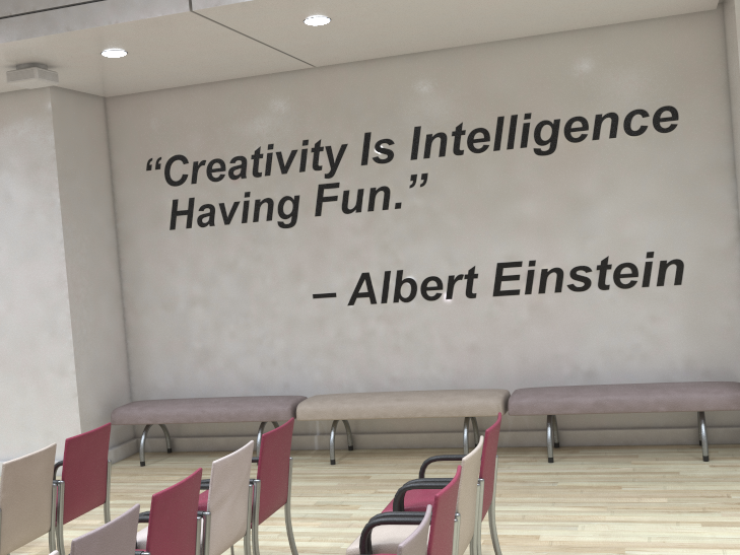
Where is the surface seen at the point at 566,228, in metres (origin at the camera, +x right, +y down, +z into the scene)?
(1.68, -0.42, 7.63)

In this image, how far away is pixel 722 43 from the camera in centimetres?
717

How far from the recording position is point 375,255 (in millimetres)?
8153

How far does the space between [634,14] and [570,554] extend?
4242 millimetres

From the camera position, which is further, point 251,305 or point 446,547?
point 251,305

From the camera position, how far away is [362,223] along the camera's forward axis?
321 inches

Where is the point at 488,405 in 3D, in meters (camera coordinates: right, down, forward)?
(0.97, 1.04, 7.35)

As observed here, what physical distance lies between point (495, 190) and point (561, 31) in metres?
1.44

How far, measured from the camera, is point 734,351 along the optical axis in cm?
730

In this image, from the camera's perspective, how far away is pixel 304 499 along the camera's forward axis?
677 cm

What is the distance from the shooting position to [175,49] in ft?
22.9

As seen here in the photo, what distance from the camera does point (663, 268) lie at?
7421 mm

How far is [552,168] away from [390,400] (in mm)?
2403

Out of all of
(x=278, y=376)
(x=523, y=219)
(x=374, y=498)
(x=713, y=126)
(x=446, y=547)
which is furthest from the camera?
(x=278, y=376)

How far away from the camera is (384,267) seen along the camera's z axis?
8131 mm

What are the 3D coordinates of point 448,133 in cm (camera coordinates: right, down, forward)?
(69, -127, 788)

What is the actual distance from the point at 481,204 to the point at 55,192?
12.5 feet

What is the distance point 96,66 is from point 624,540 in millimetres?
5384

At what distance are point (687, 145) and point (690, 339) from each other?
1591mm

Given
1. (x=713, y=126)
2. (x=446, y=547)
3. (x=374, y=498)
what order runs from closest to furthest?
(x=446, y=547) → (x=374, y=498) → (x=713, y=126)

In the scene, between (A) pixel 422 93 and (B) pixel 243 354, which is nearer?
(A) pixel 422 93

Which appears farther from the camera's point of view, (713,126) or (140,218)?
(140,218)

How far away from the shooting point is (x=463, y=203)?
7.88 metres
